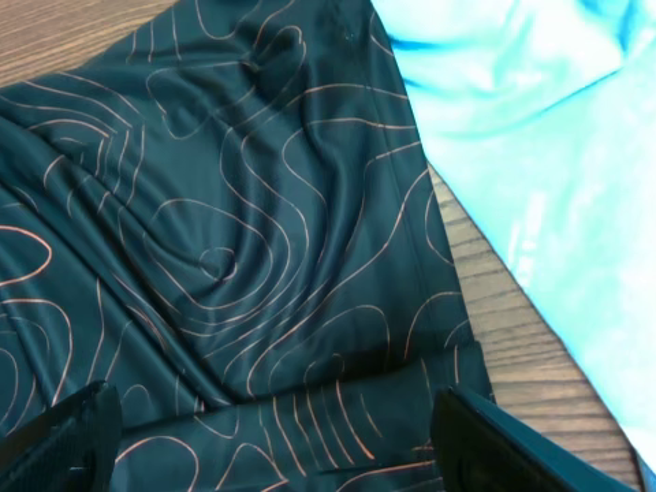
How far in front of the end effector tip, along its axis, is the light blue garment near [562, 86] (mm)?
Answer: 142
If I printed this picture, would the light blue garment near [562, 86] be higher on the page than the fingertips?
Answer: yes
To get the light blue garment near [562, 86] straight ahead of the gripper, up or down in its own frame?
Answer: up
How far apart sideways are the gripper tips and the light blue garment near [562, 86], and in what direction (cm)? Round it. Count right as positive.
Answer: 13
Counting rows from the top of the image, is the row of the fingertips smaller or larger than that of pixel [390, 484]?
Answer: smaller
